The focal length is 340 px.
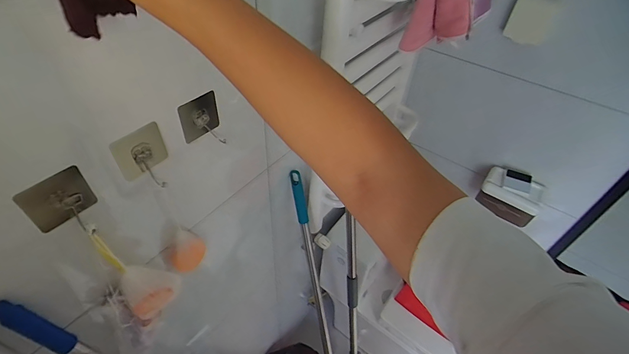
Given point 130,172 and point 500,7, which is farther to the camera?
point 500,7

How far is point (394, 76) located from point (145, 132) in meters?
0.756

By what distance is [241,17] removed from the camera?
25.5 centimetres

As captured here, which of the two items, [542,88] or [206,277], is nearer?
[542,88]

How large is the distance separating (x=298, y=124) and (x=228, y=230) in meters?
1.379

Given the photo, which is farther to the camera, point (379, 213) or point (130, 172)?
point (130, 172)

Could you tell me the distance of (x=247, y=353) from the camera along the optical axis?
4.451 ft

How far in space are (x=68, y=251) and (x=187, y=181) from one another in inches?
6.90

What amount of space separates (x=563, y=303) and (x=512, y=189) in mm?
1091

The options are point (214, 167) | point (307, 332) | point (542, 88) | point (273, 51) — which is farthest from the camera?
point (307, 332)

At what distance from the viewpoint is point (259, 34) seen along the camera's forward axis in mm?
260

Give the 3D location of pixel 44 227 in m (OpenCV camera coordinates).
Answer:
(-0.306, 0.057, 0.380)

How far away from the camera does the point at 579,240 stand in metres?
1.674

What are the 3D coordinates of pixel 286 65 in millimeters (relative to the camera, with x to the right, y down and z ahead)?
(-22, -89, 266)

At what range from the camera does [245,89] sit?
0.923 ft

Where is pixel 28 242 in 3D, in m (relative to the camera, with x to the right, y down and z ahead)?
(-0.323, 0.074, 0.378)

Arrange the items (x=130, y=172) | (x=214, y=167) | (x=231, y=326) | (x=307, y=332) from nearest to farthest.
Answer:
(x=130, y=172), (x=214, y=167), (x=231, y=326), (x=307, y=332)

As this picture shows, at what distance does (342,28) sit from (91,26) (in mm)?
403

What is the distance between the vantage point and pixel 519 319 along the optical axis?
0.233 m

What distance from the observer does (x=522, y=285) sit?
0.761 ft

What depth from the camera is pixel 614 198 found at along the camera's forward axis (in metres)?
1.379

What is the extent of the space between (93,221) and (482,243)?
1.439 feet

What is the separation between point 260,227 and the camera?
1.553 m
